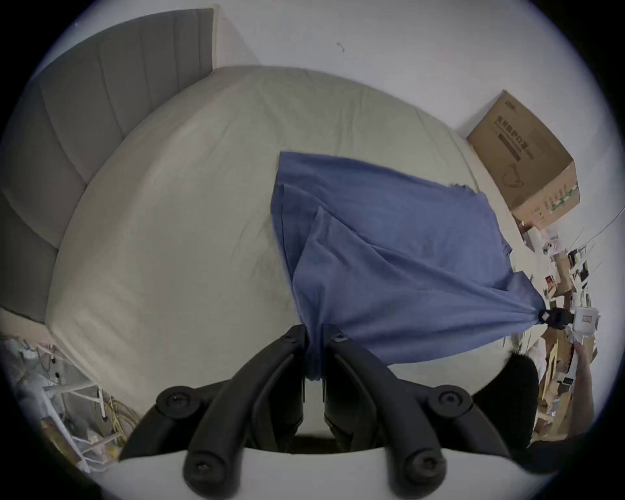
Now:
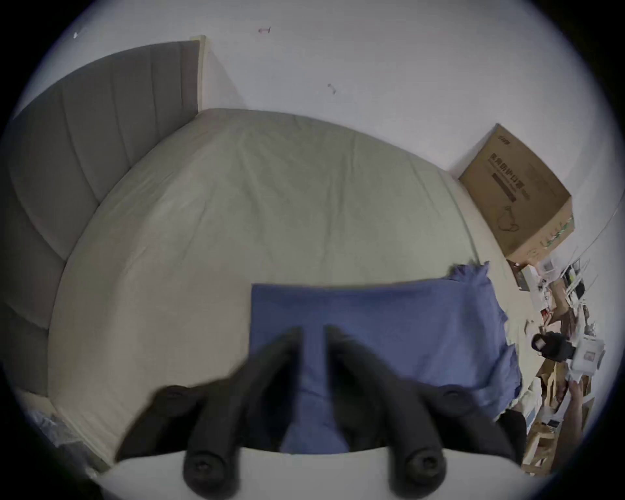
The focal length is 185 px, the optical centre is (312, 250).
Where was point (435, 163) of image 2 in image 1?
[443, 121]
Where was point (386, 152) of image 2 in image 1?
[393, 103]
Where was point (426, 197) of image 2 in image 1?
[430, 140]
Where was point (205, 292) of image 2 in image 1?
[231, 172]
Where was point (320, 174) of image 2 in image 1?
[331, 108]
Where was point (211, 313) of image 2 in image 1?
[235, 186]
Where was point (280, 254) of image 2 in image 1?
[297, 150]
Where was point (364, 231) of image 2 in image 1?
[370, 147]
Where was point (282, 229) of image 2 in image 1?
[298, 136]
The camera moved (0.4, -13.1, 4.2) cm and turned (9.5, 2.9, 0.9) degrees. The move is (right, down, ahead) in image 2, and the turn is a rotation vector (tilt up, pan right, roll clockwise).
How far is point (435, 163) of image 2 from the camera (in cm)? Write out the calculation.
In image 1: (443, 121)
Lens distortion: too large to triangulate
Depth ≈ 83.4 cm
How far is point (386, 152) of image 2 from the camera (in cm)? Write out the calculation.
In image 1: (393, 103)
Lens distortion: too large to triangulate
Depth ≈ 66.5 cm
